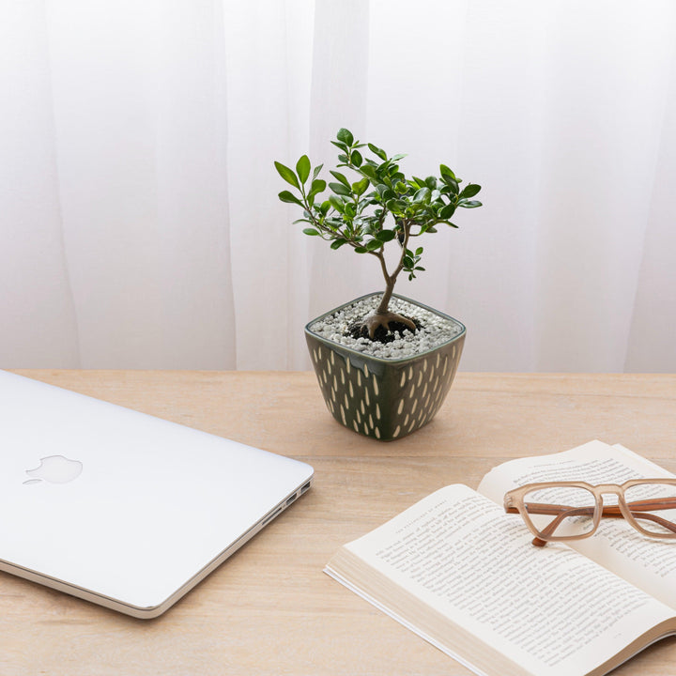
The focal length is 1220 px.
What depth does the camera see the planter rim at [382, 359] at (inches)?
38 in

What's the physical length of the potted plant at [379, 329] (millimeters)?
236 mm

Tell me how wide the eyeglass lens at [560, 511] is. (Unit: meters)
0.05 m

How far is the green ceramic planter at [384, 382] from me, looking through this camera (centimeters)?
97 cm

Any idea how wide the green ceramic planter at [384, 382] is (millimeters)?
119 mm

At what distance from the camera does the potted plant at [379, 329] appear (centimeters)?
101 cm

